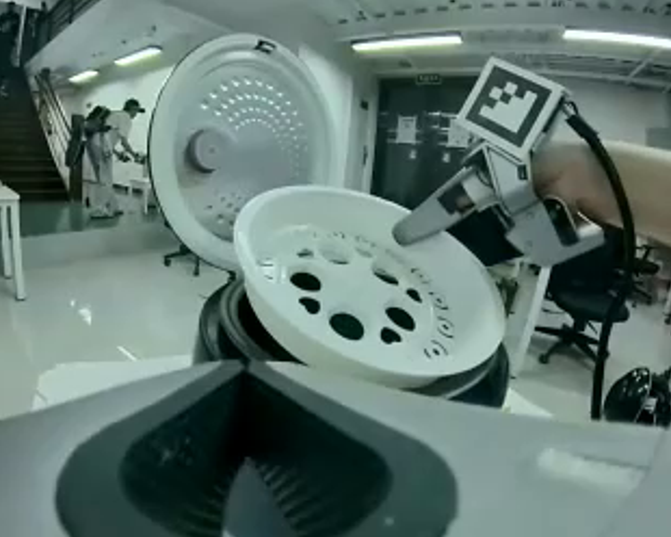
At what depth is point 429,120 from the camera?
4.517 meters

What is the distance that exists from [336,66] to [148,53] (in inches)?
102.18

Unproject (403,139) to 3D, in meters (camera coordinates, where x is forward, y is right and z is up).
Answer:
(4.740, 1.079, 1.867)

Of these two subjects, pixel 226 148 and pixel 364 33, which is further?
pixel 364 33

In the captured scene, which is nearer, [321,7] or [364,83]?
[321,7]

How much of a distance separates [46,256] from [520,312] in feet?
13.638

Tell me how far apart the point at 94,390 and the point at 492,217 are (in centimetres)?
53.5

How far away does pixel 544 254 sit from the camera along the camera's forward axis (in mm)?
274

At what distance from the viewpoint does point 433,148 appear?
4625mm

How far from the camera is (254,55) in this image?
29.9 centimetres

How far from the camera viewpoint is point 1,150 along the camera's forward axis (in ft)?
8.294

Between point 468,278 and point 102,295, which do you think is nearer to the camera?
point 468,278

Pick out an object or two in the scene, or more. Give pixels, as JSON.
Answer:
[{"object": "tray", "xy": [369, 286]}]

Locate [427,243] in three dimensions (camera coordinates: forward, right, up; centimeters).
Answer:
(30.8, 8.4, 2.1)

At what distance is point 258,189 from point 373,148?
16.233ft

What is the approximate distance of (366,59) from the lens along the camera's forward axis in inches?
163.99

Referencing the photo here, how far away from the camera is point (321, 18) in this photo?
3.095 m

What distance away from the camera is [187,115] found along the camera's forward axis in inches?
10.25
